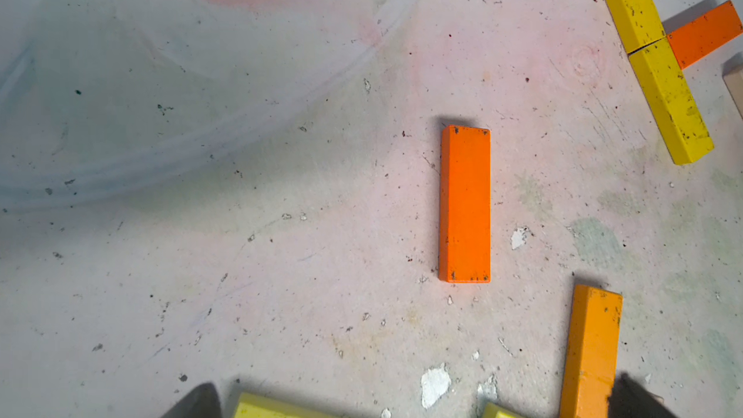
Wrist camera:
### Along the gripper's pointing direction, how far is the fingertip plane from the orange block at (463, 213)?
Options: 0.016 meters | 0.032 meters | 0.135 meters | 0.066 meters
0.135 meters

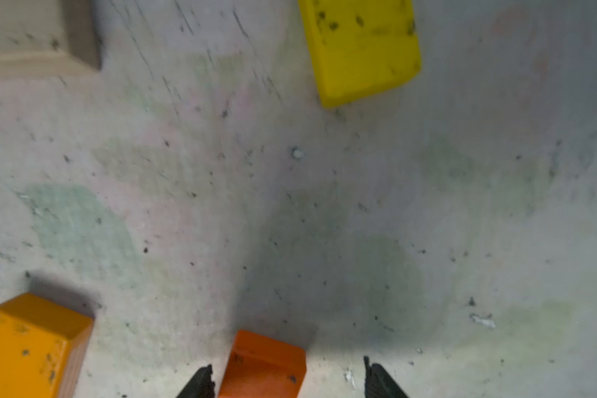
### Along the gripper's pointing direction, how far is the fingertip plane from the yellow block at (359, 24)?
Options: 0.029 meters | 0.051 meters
0.029 meters

